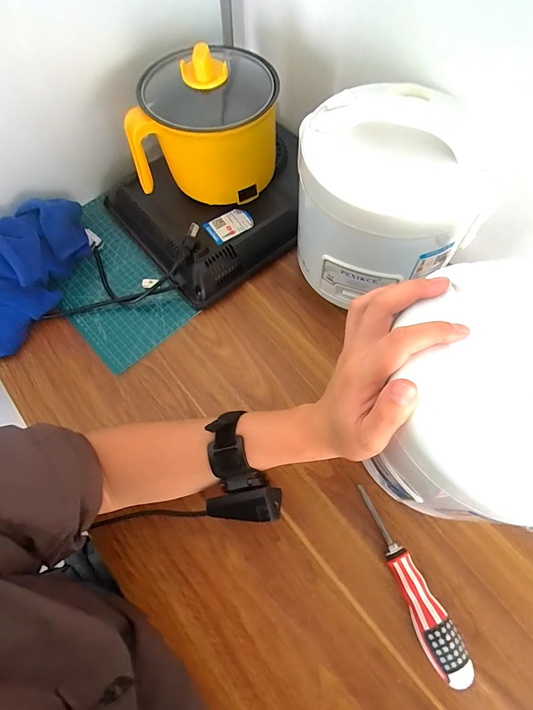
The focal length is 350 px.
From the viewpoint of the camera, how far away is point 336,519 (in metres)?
0.39

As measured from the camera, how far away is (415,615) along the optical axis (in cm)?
33.0

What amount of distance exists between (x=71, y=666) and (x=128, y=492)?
13.5 centimetres

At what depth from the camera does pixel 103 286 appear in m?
0.55

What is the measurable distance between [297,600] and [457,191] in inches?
18.07

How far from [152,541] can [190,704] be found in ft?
0.51

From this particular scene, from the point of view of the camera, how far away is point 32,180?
76.2cm

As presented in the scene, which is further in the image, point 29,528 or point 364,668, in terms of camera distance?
point 364,668

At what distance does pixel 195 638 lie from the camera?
36.0cm

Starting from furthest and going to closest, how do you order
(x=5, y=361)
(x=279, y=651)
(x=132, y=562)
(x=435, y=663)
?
(x=5, y=361) → (x=132, y=562) → (x=279, y=651) → (x=435, y=663)

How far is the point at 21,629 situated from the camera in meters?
0.23

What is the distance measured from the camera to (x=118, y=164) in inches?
28.90

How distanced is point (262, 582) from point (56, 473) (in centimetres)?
23.6

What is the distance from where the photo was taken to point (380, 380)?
0.25 metres

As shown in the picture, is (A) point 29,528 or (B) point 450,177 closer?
(A) point 29,528

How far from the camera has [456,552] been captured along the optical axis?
37.0cm

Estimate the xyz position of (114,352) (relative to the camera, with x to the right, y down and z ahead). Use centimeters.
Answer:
(-20.7, -0.5, 50.1)

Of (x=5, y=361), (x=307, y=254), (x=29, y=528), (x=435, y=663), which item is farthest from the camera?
(x=5, y=361)

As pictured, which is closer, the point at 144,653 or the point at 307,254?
the point at 144,653

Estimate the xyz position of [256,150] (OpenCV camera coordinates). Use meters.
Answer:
(-0.010, -0.262, 0.438)

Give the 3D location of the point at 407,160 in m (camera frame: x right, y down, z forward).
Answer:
(0.148, -0.202, 0.343)

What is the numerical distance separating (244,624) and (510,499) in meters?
0.29

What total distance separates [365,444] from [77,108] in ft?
2.47
